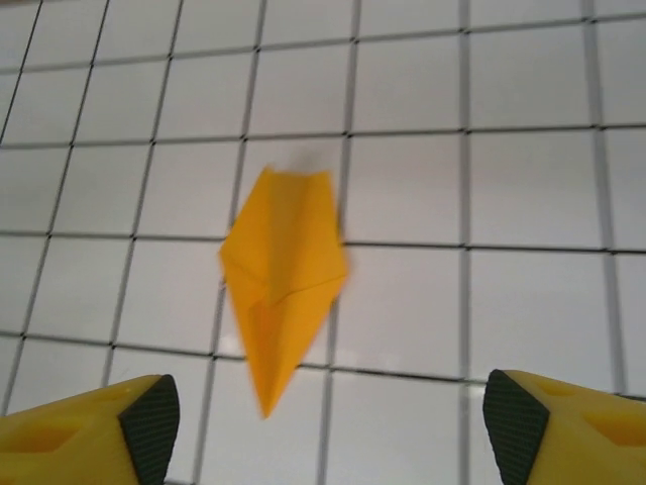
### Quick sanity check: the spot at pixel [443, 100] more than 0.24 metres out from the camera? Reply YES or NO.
YES

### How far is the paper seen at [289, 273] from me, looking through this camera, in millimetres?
About 332 millimetres from the camera.

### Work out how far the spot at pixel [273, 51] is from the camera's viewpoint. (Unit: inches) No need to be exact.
Looks like 16 inches.

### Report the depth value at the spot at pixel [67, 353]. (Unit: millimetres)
That's 362 millimetres.

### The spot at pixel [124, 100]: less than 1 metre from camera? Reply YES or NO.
YES

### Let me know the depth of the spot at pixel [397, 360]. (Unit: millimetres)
Somewhere near 300 millimetres.

